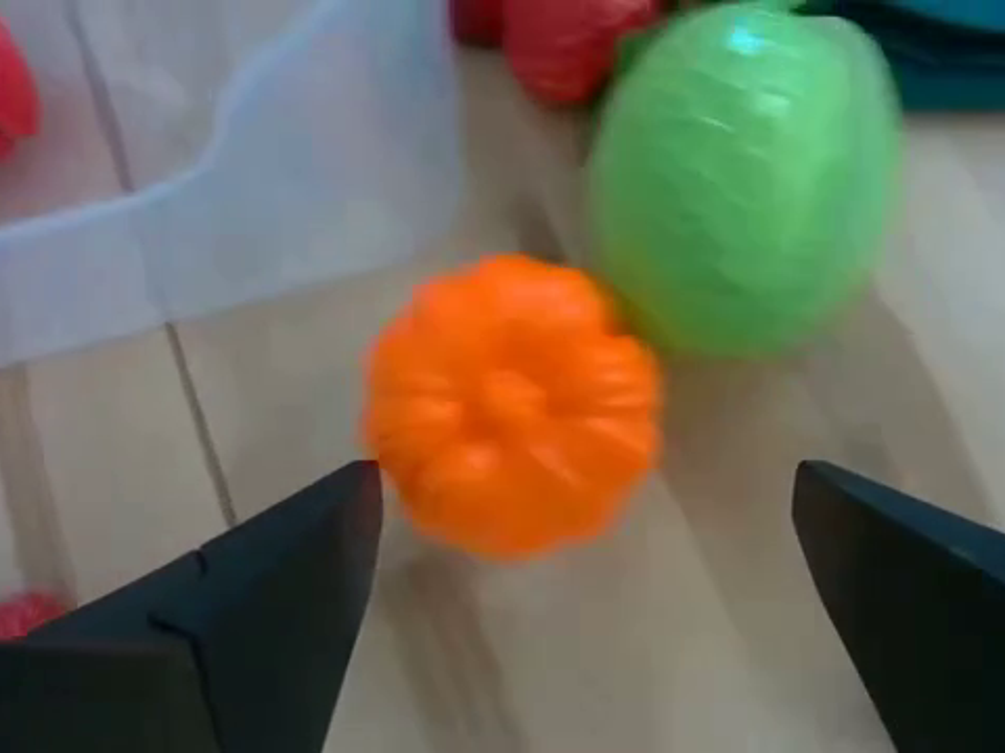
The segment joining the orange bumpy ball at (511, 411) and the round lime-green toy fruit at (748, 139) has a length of 5.6 cm.
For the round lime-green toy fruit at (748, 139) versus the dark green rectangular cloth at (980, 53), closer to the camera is the round lime-green toy fruit.
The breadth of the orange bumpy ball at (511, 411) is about 4.3 cm.
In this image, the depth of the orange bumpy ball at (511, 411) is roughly 10.5 cm.
